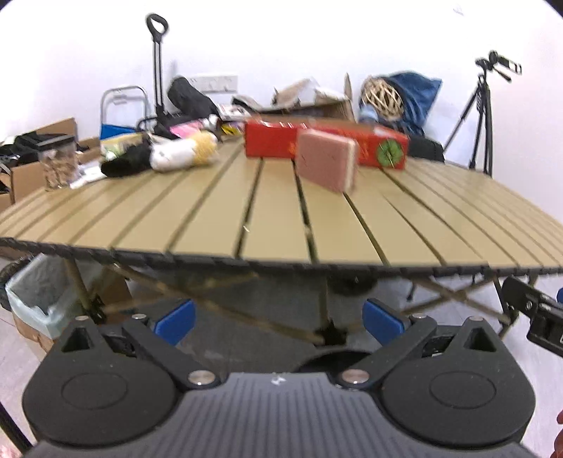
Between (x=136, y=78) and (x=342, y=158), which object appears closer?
(x=342, y=158)

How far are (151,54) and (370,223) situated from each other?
4.496 feet

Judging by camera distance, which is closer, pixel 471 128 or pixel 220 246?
pixel 220 246

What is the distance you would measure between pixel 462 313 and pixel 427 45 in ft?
4.272

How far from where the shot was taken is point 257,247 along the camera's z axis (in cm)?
21.7

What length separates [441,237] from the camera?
0.813 feet

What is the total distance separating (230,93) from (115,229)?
1109mm

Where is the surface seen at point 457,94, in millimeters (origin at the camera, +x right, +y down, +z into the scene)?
(990, -787, 1061)

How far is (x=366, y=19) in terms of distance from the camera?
0.911 m

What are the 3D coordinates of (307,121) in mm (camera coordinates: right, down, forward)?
(76, -313, 671)

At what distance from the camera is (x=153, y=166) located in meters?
0.402

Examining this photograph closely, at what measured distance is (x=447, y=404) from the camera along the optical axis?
0.137 feet

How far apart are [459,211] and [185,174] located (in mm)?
436

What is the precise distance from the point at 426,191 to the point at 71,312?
0.641 metres

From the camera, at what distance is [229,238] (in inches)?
9.02

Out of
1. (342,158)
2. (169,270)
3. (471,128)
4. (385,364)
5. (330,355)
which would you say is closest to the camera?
(385,364)

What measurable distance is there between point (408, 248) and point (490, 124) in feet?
3.692

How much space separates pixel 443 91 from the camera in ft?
3.484

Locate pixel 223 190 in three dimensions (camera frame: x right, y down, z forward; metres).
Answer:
(-0.074, -0.060, 0.338)

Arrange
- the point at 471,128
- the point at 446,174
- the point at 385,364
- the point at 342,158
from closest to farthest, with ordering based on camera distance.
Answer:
the point at 385,364, the point at 342,158, the point at 446,174, the point at 471,128

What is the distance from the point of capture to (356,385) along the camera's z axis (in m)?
0.056

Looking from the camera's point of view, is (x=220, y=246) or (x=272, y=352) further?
(x=272, y=352)

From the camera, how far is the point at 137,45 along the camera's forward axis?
0.942 metres
